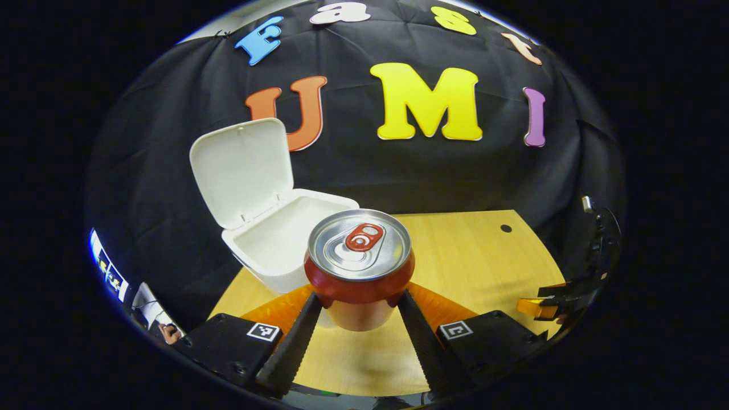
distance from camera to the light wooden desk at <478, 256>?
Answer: Looks like 18 inches.
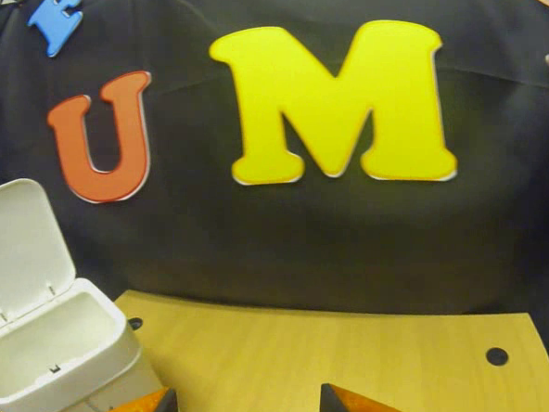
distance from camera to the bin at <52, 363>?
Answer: Looks like 12 inches.
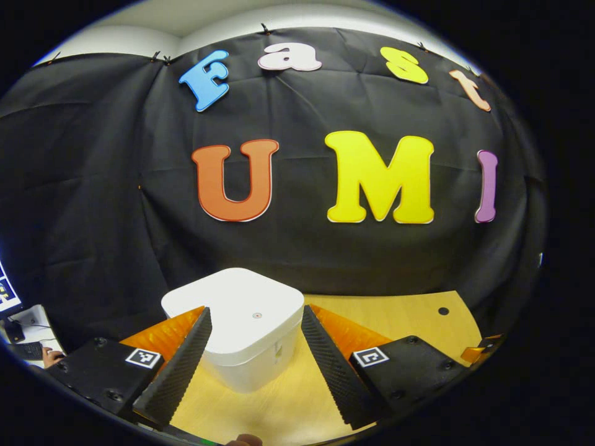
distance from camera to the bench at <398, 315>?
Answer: Looks like 22 inches.
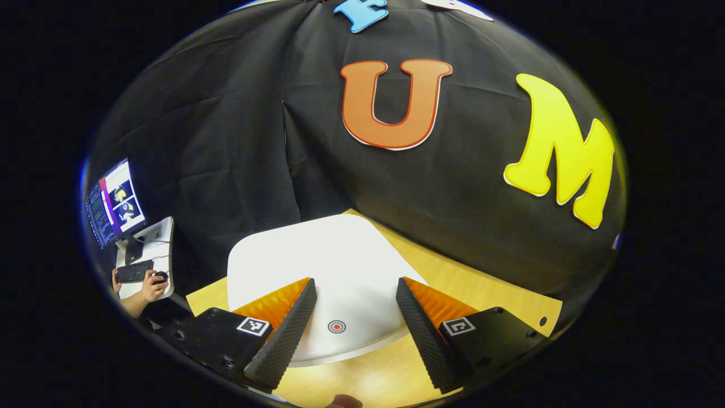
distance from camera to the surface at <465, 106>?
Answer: Looks like 10 inches.
